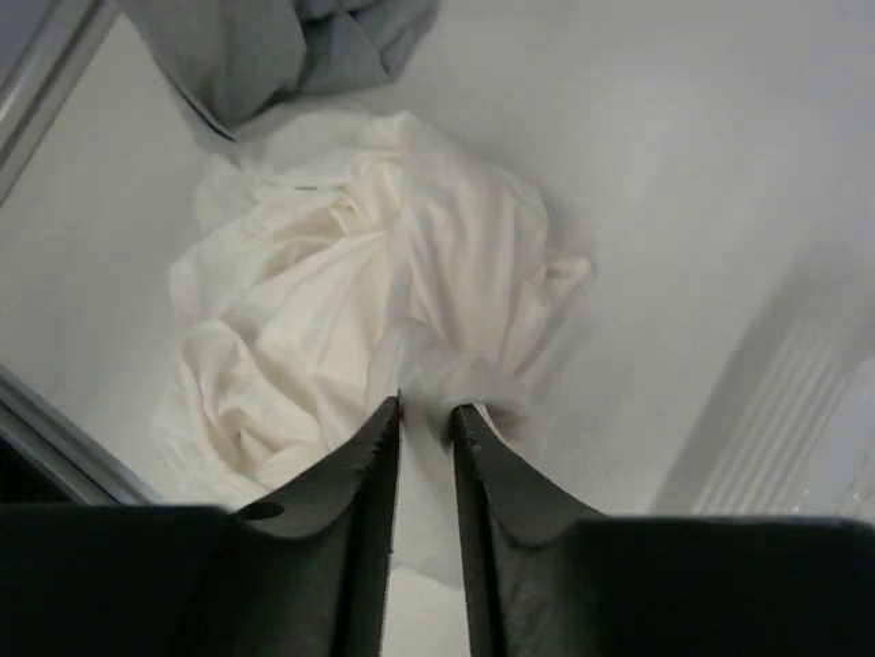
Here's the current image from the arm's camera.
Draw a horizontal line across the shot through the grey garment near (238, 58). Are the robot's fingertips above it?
no
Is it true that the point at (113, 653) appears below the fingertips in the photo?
yes
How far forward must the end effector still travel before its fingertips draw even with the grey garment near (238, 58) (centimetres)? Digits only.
29.8
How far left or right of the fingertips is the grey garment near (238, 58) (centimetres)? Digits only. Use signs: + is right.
-13.2
